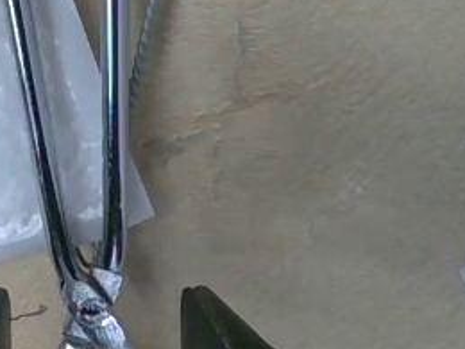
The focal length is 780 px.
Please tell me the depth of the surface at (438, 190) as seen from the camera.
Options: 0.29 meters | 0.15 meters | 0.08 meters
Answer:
0.15 meters
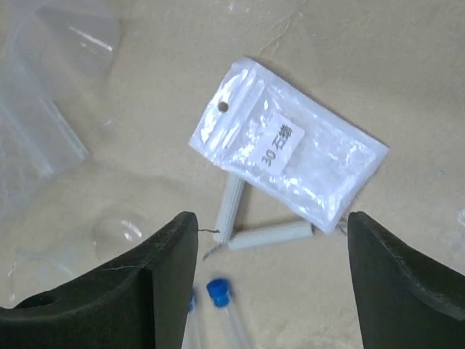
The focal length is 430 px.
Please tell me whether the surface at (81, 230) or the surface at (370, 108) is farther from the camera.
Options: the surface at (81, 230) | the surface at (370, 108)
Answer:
the surface at (81, 230)
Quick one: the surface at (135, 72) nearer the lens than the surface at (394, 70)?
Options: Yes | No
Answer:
No
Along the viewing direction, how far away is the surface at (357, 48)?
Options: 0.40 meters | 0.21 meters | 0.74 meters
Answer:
0.21 meters
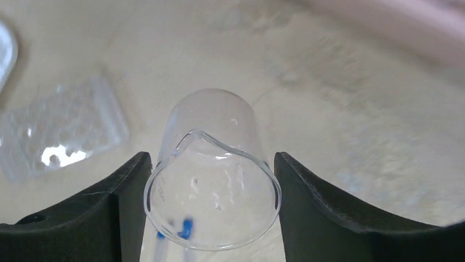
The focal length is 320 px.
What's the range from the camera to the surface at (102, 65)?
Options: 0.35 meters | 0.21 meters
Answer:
0.35 meters
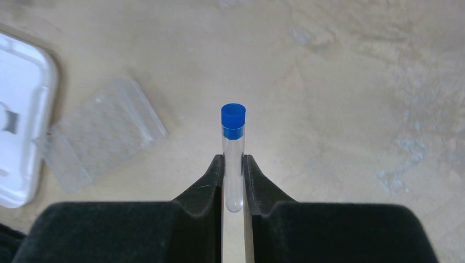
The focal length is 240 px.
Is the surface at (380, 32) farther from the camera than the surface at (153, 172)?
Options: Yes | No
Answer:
No
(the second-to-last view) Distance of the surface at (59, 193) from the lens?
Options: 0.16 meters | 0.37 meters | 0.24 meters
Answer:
0.37 meters
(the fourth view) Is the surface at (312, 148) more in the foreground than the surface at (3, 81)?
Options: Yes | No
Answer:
Yes
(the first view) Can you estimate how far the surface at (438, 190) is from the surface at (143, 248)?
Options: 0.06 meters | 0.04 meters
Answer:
0.06 meters
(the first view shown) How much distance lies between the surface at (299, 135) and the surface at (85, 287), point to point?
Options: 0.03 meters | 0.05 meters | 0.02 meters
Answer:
0.05 meters
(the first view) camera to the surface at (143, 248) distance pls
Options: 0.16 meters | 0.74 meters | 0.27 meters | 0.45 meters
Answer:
0.16 meters
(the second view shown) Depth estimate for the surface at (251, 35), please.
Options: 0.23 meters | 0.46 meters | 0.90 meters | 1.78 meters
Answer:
0.23 meters
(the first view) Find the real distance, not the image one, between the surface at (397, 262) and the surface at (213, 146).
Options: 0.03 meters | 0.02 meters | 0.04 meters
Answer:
0.04 meters
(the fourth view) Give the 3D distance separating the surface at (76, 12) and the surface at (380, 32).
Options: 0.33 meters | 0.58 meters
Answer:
0.33 meters
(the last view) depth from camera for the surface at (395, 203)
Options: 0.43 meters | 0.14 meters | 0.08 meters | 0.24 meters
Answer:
0.24 meters
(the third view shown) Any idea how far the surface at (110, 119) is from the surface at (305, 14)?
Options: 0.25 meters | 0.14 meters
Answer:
0.25 meters
